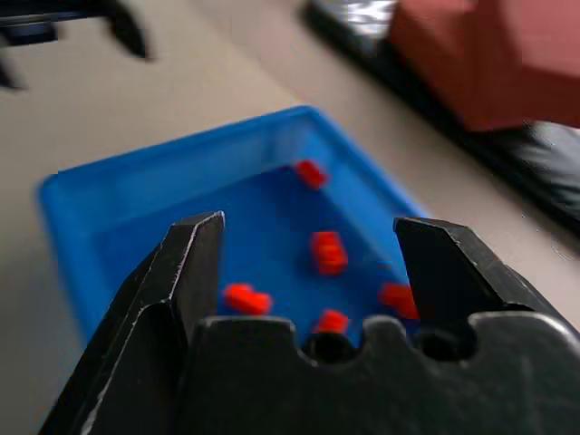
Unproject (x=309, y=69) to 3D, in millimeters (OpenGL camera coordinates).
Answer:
(30, 186, -448)

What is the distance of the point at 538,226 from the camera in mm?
371

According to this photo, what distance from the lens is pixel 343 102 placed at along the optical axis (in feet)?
1.389

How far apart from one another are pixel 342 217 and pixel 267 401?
266 mm

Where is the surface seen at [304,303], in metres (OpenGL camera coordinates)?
(0.013, -0.062, -0.258)

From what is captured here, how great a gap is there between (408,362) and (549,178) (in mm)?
437

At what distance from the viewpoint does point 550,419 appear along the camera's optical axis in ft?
0.157

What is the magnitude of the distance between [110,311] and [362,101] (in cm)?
42.2

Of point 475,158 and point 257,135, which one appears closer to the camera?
point 257,135

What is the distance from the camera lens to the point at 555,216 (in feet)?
1.229

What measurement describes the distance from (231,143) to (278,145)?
51 mm

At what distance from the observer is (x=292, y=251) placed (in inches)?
11.16

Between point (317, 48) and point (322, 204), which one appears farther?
point (317, 48)

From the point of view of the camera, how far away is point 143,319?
6.0cm

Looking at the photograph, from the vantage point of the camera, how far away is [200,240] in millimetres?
81

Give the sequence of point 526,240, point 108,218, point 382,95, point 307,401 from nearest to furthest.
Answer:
point 307,401
point 108,218
point 526,240
point 382,95

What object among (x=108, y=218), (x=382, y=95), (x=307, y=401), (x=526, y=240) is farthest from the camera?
(x=382, y=95)

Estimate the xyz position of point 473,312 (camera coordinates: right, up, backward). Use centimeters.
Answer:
(3.6, -1.8, -6.9)

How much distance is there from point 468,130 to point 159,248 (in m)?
0.432

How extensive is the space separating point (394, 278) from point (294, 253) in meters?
0.082

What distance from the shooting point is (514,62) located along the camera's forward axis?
1.147ft

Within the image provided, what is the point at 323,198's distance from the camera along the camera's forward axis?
322mm

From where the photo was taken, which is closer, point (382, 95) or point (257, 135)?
point (257, 135)
